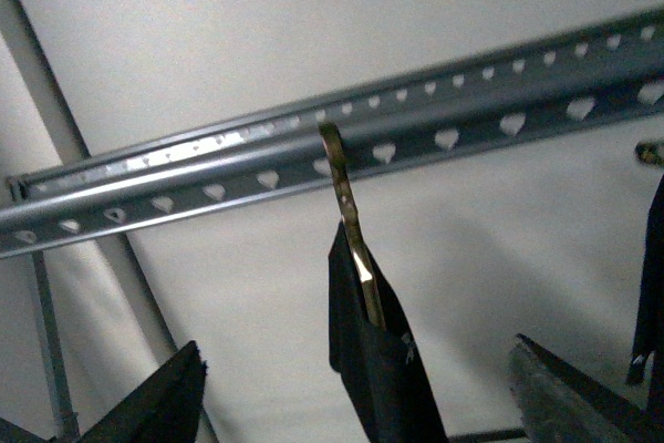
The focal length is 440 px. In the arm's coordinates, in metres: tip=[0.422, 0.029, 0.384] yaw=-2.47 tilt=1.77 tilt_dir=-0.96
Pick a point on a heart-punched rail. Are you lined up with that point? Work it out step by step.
Heart-punched rail: at (288, 173)
Spot straight below the gripper: (344, 349)
Error right in the image ≈ -0.024 m
Error up in the image ≈ 0.272 m
Image right, in the arm's axes = (cos(yaw), sin(yaw)) = (cos(-2.47), sin(-2.47)) = (-0.783, -0.622)
Image up, in the arm's axes = (-sin(yaw), cos(yaw)) = (0.622, -0.783)
Move = error right × image right + error up × image up = -0.024 × (-0.783, -0.622) + 0.272 × (0.622, -0.783) = (0.188, -0.198) m
New position = tip + move = (0.422, 0.029) + (0.188, -0.198) = (0.610, -0.169) m
Length of the move = √(0.188² + (-0.198)²) = 0.273 m
Lined up (within 0.02 m)? 0.273 ≥ 0.02, so no
